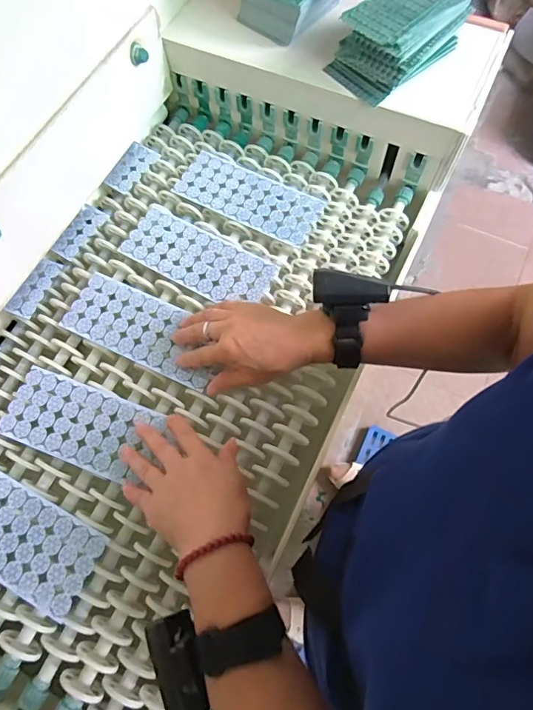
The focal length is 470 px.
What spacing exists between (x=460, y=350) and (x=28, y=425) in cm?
45.4

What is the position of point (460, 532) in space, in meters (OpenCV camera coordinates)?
(0.096, 0.087, 0.247)

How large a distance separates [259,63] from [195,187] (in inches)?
6.90

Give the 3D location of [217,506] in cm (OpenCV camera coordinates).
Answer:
(-4.2, 12.3, 40.1)

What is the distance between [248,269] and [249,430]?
196 mm

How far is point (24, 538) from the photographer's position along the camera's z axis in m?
0.477

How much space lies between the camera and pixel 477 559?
0.228 meters

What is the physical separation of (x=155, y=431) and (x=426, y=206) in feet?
1.493

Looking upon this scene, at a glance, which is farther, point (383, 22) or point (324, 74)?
point (324, 74)

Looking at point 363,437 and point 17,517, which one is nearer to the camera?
point 17,517

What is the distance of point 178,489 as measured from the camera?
16.31 inches

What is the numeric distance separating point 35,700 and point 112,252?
482 mm

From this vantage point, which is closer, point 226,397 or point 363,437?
point 226,397

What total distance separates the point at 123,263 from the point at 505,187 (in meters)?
1.713

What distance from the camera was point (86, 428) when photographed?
51.3 cm

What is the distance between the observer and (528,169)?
179.7 cm

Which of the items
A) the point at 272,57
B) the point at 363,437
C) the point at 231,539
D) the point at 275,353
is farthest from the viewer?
the point at 363,437

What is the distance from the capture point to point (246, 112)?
2.137 feet

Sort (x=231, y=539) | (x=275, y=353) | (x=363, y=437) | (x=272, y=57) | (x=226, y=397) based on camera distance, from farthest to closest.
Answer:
(x=363, y=437) > (x=272, y=57) > (x=226, y=397) > (x=275, y=353) > (x=231, y=539)

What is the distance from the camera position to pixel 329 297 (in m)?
0.440

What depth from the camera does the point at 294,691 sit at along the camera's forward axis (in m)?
0.330

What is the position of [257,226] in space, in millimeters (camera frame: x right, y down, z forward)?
(-13, -171, 602)

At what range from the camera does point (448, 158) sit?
0.569 metres
